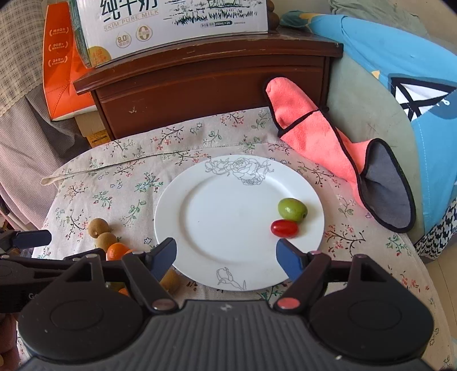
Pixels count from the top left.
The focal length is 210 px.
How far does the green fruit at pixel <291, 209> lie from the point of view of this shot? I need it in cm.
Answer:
It's 23.1 cm away.
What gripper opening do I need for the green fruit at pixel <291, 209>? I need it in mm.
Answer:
roughly 25 mm
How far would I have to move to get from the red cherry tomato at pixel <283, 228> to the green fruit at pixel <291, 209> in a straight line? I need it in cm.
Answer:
Close to 2.5 cm.
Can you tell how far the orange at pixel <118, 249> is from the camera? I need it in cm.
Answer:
21.4 cm.
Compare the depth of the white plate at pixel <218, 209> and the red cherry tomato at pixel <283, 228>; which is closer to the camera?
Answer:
It looks like the red cherry tomato is nearer.
